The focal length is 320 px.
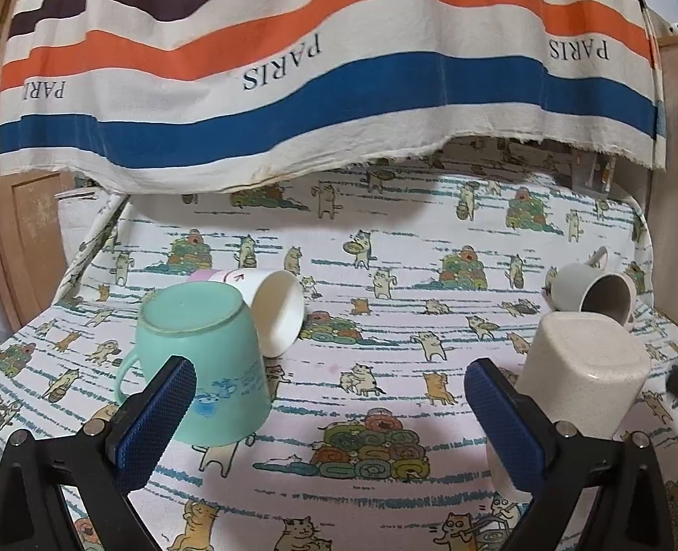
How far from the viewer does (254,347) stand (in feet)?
0.639

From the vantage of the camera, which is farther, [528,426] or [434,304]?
[434,304]

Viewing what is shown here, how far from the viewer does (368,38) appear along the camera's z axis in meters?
0.261

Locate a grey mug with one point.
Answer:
[594,291]

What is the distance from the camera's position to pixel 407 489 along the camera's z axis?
0.157 metres

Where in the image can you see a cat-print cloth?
[371, 335]

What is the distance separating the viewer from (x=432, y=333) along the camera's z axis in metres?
0.322

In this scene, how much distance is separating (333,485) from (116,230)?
1.432 feet

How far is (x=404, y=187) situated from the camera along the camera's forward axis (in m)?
0.409

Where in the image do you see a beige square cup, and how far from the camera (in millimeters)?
[583, 366], 107 millimeters

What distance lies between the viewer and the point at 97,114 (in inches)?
11.64

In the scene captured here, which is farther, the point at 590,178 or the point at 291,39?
the point at 590,178

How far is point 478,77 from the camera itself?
317mm

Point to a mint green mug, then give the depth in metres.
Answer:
[205, 356], 0.163 metres

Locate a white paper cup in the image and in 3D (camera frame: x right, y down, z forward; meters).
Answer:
[273, 310], at (-0.065, 0.034, 0.308)

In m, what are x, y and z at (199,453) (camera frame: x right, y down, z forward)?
(-0.091, 0.120, 0.174)

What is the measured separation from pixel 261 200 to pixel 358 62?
22.6 cm

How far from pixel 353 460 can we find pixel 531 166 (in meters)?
0.596

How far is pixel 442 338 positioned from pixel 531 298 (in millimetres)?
192

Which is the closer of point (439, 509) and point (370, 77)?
point (439, 509)

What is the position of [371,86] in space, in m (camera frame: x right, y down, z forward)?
(0.034, -0.187, 0.277)

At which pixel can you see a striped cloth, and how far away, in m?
(329, 75), 0.284 m

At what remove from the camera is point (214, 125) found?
1.135 ft
